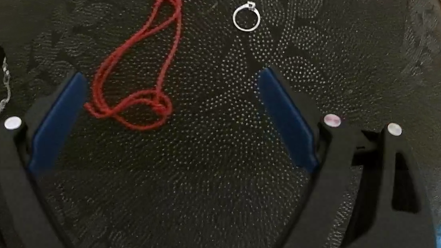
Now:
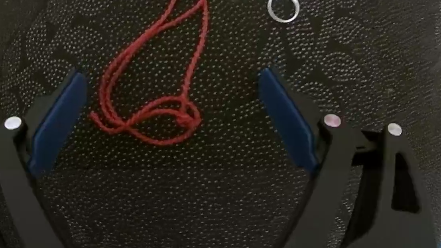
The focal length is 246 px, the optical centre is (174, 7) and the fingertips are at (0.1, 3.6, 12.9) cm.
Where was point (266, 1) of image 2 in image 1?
[231, 14]
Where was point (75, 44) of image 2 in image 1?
[75, 48]
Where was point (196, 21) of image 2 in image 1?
[171, 30]
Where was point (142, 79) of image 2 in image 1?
[127, 76]
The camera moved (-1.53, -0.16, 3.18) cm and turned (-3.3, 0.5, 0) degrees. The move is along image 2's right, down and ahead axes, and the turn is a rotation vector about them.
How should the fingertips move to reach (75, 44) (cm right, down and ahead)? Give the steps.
In image 1: (75, 48)
Lens distortion: too large to triangulate
Estimated depth ≈ 13.8 cm
Right of the camera ≈ -5.9 cm
Down from the camera ≈ 2.3 cm
From the fingertips = (right, down, depth) - fingertips = (-5.9, 2.3, 13.8) - (0.1, 3.6, 12.9) = (-6.0, -1.3, 0.9) cm
If I closed now, would that point be between the fingertips? no
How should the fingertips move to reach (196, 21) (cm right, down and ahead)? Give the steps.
In image 1: (171, 30)
Lens distortion: small
Without the rotation = (171, 30) rotated by (3.3, -0.5, 0) degrees = (169, 16)
Parallax in x = 169 - 196 = -27 px
Pixels from centre = 169 - 174 = -5 px
Depth = (focal length * move right - pixels from centre * move ahead) / parallax = (246 * (-1.53) - (-5) * 3.18) / (-27) = (-376.38 - (-15.9)) / (-27) = -360.48 / (-27) = 13.4 cm
Right of the camera = (x - centre x) * depth / focal length = (196 - 174) * 13.4 / 246 = 1.2 cm
Down from the camera = (y - centre y) * depth / focal length = (21 - 7) * 13.4 / 246 = 0.8 cm
From the fingertips = (right, down, depth) - fingertips = (1.2, 0.8, 13.4) - (0.1, 3.6, 12.9) = (1.1, -2.8, 0.5) cm
If I closed now, would that point be between the fingertips? no
